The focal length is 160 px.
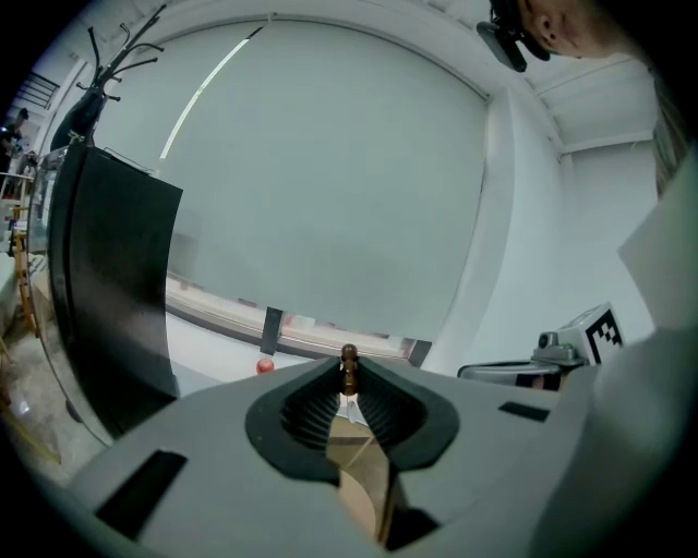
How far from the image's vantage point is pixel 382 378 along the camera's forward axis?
0.077 metres

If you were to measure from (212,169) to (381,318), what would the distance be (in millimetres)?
1034

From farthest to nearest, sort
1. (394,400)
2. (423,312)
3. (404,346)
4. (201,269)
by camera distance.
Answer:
(404,346)
(423,312)
(201,269)
(394,400)

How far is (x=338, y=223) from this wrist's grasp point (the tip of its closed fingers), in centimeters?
61.4

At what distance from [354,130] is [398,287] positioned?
2.474ft

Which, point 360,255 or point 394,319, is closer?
point 360,255

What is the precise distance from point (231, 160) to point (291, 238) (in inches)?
17.65

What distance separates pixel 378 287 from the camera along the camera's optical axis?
73.4cm

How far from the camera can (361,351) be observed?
100.2cm

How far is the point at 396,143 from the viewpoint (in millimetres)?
628

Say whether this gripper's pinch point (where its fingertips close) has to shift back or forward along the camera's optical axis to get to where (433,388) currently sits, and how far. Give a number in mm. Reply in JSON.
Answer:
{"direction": "back", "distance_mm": 51}

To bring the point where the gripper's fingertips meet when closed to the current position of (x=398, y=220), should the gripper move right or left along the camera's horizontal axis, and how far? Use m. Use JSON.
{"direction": "right", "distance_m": 0.214}

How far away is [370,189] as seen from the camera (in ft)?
2.132

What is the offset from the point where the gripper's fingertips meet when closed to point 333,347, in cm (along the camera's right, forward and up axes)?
(-10.3, 83.6, -35.8)

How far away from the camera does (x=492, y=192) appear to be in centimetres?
70.4

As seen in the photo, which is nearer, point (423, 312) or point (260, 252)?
point (260, 252)

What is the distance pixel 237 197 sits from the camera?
0.560 metres

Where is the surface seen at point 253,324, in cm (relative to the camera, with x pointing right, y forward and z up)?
(-55.3, 85.9, -26.3)

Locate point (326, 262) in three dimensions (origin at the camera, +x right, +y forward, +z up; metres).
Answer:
(-0.092, 0.673, 0.070)

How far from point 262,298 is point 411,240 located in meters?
0.713

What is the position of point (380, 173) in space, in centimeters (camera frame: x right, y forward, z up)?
(13.7, 64.4, 46.4)

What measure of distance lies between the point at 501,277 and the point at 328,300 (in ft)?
2.734

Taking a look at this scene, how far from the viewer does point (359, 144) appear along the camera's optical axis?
60.4 cm

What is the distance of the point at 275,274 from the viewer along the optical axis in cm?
64.4

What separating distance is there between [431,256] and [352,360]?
78.2 centimetres

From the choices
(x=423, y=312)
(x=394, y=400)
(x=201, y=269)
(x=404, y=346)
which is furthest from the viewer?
(x=404, y=346)

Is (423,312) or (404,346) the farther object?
(404,346)
